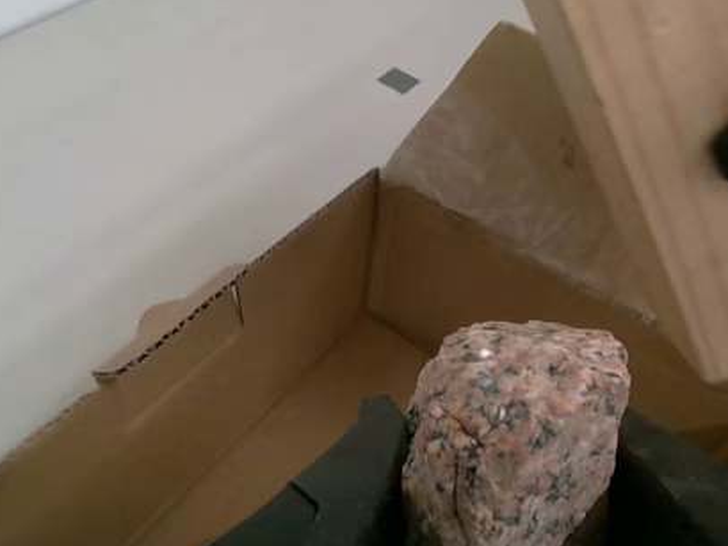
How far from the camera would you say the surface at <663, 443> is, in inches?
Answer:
3.2 in
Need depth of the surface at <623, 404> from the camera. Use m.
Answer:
0.081 m
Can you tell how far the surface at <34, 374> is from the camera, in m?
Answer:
0.352 m
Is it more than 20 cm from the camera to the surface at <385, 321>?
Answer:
Yes
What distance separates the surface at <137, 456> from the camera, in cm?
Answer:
26.2 cm
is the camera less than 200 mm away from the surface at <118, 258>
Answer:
No
